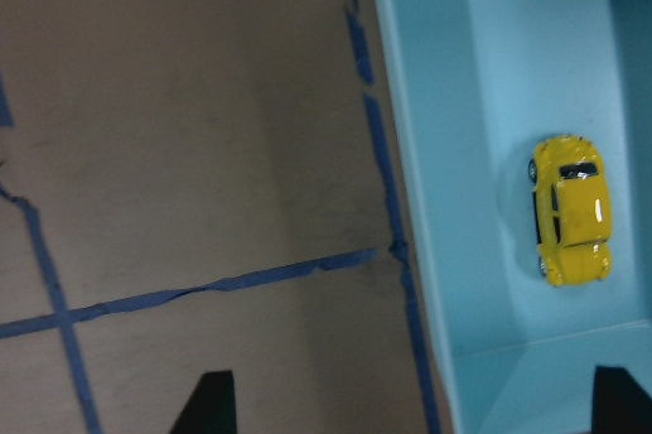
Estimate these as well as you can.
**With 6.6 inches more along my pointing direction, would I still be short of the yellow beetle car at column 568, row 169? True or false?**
True.

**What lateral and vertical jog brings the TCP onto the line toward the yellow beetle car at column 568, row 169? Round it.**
5 inches to the right and 1 inch up.

